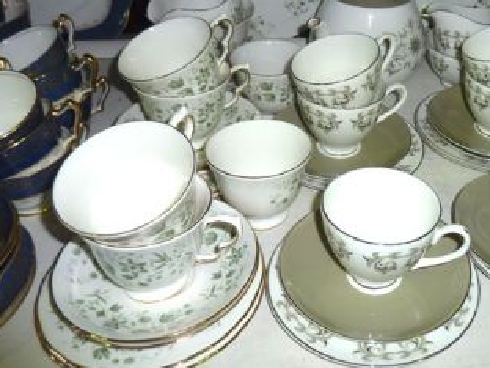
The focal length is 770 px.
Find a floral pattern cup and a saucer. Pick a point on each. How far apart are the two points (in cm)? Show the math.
Floral pattern cup: pixel (385, 227), depth ≈ 61.0 cm
Saucer: pixel (146, 356), depth ≈ 52.3 cm
Offset in the image plane ≈ 18.0 cm
Depth offset = 61.0 - 52.3 = 8.7 cm
Distance = √(offset in the image plane² + depth offset²) = √(18.0² + 8.7²) = 20.0 cm
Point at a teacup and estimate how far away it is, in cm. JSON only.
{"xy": [167, 255], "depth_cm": 52.9}
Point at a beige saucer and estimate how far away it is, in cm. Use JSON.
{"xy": [363, 309], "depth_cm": 55.9}
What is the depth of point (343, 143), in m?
0.690
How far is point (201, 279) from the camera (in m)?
0.573
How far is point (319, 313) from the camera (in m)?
0.551
